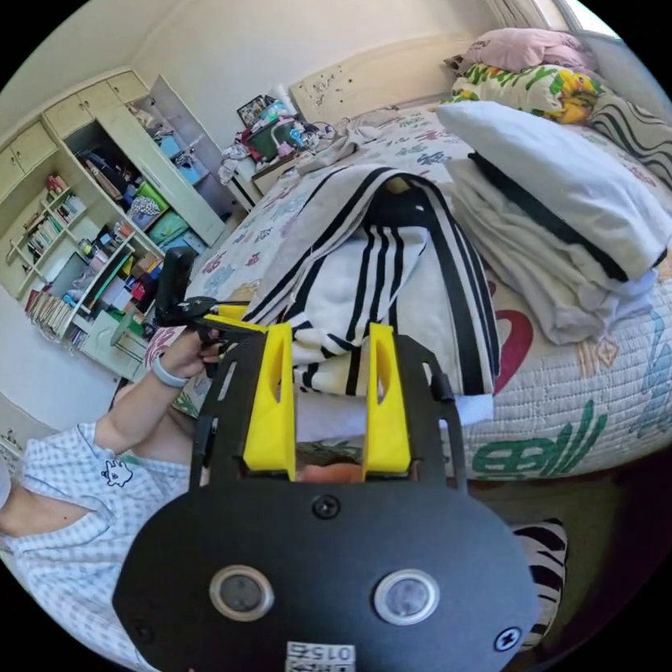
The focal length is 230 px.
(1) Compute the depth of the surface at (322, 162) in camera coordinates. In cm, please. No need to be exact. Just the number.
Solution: 75
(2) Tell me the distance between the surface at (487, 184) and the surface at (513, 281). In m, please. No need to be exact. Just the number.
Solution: 0.12
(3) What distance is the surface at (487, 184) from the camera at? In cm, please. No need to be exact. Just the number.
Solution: 19
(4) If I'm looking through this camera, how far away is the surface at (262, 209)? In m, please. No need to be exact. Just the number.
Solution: 0.82
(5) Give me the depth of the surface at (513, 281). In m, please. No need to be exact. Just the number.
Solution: 0.18
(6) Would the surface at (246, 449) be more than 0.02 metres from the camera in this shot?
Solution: yes
